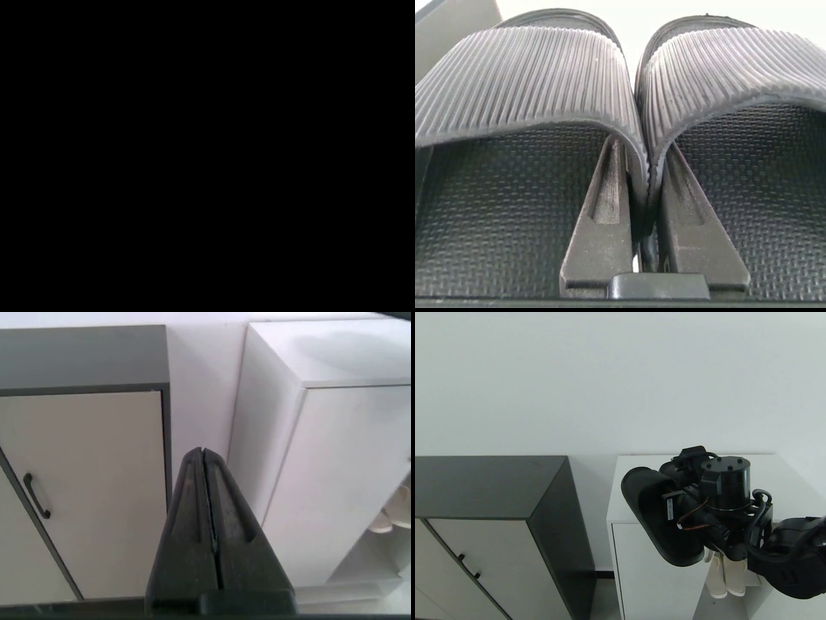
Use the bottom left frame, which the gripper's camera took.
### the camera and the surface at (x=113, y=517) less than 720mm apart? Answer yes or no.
Yes.

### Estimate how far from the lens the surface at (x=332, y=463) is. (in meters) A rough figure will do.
About 0.48m.

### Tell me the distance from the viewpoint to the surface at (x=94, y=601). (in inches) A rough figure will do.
About 28in.

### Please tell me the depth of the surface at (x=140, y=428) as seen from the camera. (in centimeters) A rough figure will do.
About 38cm.

